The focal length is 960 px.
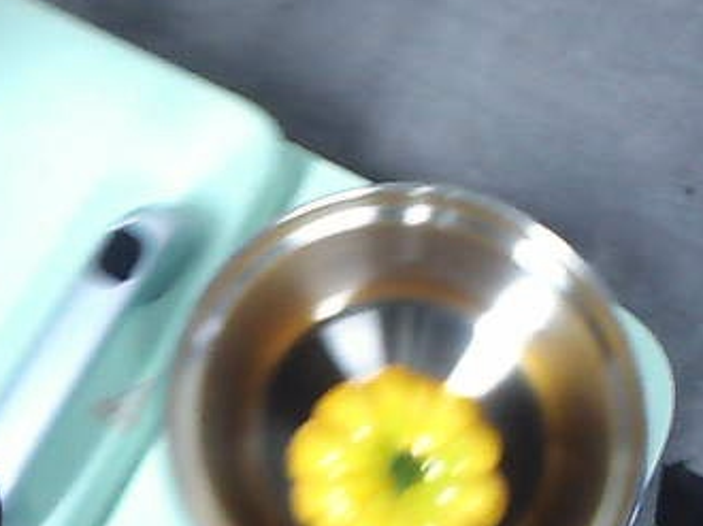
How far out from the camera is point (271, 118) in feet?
1.585

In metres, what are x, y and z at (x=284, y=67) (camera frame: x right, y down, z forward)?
(-0.034, -0.100, 0.490)

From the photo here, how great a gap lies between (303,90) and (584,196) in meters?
0.149

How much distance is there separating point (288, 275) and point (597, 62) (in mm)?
248

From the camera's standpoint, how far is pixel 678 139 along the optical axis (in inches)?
18.65

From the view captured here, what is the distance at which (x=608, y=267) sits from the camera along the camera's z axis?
0.458 meters

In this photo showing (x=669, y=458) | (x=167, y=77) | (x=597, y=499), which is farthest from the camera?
(x=669, y=458)

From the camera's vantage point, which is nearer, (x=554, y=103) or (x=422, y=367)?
(x=422, y=367)

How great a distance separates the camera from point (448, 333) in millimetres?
338

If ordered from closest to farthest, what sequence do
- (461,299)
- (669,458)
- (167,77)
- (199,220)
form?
(461,299) → (199,220) → (167,77) → (669,458)

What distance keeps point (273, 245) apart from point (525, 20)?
25.0cm

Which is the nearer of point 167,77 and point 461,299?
point 461,299

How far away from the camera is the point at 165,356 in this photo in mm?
366

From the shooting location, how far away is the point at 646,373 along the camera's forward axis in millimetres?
387

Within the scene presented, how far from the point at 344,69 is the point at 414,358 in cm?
19.9

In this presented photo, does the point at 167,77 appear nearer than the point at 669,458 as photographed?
Yes

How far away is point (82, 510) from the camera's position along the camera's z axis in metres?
0.361

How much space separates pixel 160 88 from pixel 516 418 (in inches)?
7.54

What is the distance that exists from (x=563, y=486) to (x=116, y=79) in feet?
0.766

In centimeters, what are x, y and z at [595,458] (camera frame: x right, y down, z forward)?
(7.7, 6.2, 30.4)

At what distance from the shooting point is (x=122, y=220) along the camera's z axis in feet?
1.106

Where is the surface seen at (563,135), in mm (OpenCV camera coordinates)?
(104, -63, 477)

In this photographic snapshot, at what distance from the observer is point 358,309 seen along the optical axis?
34.1cm
